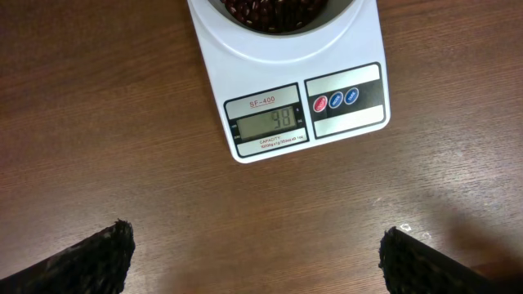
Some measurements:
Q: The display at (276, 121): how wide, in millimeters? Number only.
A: 19
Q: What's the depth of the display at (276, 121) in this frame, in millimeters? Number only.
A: 242
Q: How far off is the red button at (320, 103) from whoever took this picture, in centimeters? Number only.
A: 23.9
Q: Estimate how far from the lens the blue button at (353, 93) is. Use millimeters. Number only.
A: 238
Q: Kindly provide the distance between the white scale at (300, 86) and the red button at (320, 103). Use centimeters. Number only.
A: 2.4
